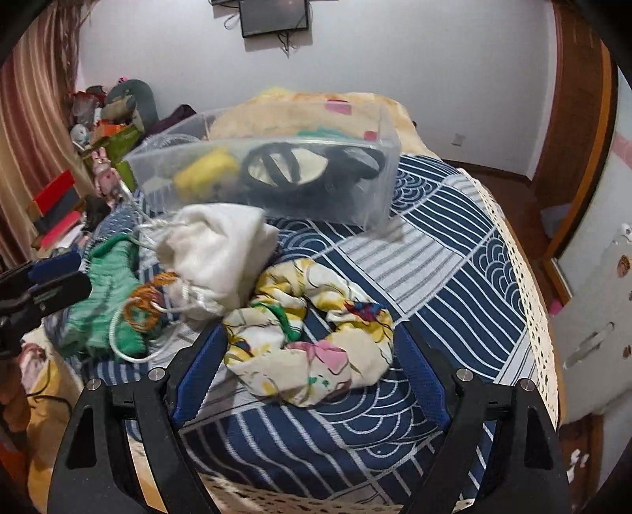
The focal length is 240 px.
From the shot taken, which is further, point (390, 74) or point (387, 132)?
point (390, 74)

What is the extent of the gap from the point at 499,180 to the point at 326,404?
216.3 cm

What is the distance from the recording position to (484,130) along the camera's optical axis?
124.2 centimetres

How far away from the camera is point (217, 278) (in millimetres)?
109

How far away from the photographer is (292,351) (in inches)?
3.91

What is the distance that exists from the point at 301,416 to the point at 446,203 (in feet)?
0.701

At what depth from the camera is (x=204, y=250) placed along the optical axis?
11.9 cm

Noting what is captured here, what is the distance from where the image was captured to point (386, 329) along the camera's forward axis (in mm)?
116

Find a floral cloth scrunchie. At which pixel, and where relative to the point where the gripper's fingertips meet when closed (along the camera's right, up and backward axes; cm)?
(316, 332), offset (0.3, -0.1, 0.1)

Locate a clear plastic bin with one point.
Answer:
(277, 174)

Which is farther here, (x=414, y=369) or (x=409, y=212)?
(x=409, y=212)

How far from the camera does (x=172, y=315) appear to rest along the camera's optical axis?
0.138 meters

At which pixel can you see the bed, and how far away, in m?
(454, 277), 0.149 m

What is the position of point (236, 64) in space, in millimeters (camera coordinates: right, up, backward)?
(-447, 1228, -1091)

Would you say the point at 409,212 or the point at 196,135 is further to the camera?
the point at 196,135

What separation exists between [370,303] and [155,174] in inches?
8.37

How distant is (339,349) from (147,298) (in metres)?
0.109

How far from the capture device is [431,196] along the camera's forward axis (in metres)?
0.213

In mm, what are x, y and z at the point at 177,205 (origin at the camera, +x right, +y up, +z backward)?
(-131, 57, -213)

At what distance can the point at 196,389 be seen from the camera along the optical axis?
2.84 inches
